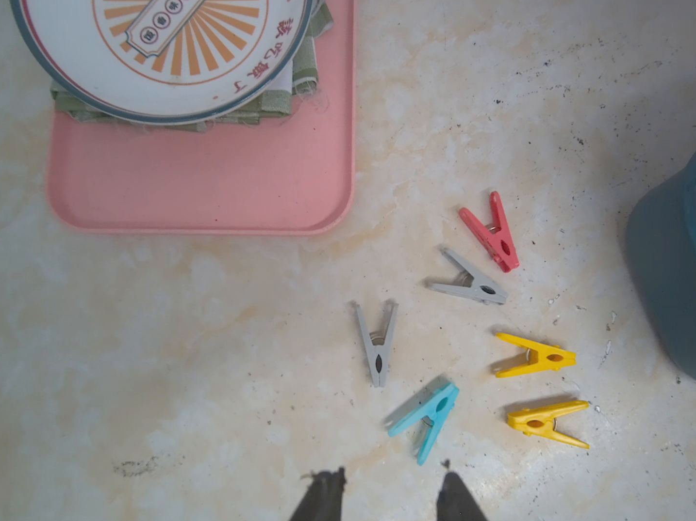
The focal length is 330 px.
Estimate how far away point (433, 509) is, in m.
0.224
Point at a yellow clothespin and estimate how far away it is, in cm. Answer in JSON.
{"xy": [533, 421], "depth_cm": 22.8}
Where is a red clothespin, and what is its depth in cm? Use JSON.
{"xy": [498, 240], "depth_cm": 23.4}
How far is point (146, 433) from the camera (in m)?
0.227
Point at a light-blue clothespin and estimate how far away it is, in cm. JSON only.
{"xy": [433, 409], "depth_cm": 22.1}
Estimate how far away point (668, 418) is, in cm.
23.3
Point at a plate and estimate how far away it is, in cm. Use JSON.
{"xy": [164, 56], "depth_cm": 23.5}
